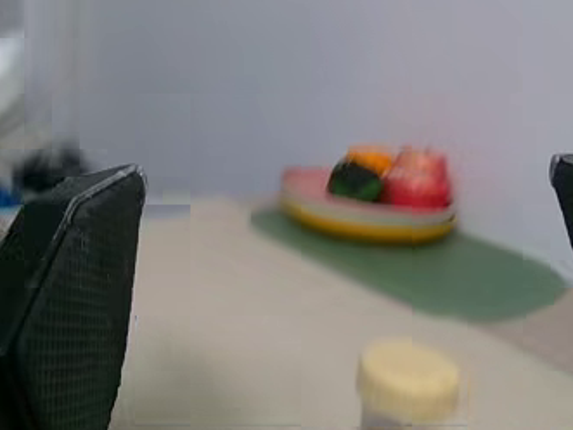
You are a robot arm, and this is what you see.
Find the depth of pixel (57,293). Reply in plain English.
In this image, the depth of pixel (57,293) is roughly 2.8 inches.
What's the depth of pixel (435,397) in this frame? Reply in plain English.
Pixel (435,397) appears at a camera distance of 8.6 inches.
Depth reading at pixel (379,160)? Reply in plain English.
The depth of pixel (379,160) is 31.4 inches.
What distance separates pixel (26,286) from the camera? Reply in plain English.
The distance from the camera to pixel (26,286) is 2.6 inches.
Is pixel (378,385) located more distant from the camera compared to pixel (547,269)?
No.
